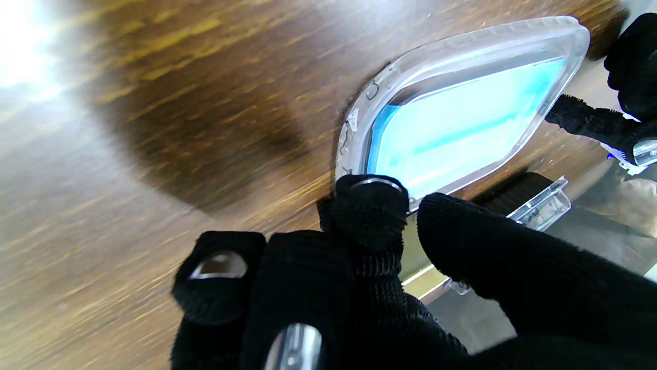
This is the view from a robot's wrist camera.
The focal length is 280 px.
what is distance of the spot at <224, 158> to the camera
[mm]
99 mm
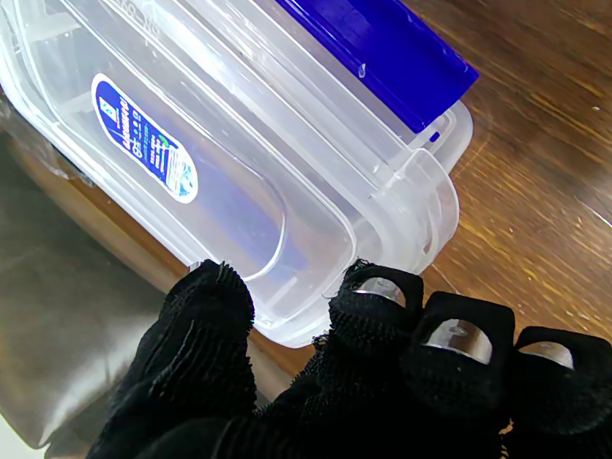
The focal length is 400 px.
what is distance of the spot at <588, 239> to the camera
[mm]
143 mm
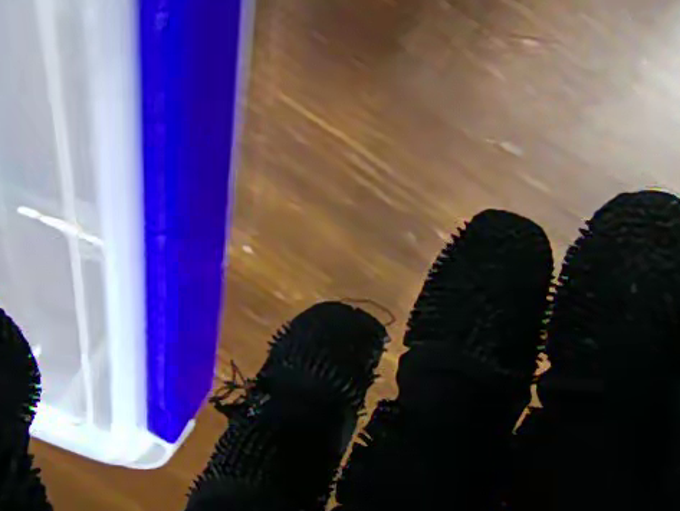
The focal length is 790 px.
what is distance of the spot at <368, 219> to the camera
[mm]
227 mm
